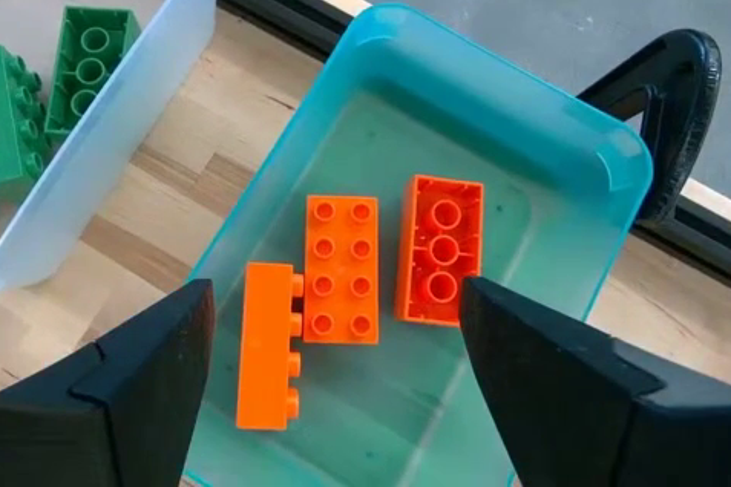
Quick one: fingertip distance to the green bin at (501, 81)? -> 0.137 m
